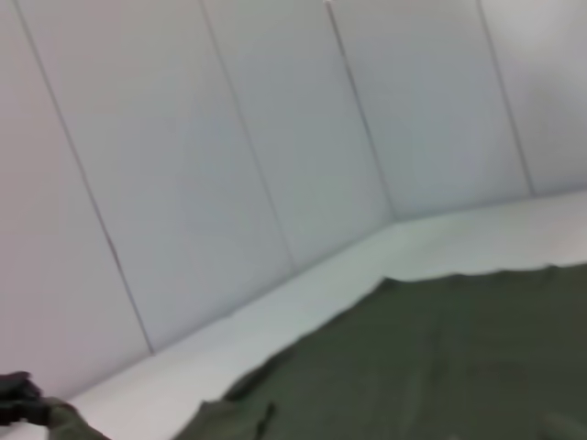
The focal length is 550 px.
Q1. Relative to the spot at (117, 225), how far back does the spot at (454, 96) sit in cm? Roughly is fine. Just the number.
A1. 25

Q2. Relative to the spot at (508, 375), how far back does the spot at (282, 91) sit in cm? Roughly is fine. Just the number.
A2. 80

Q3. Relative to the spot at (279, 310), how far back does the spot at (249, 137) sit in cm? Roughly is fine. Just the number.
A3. 21

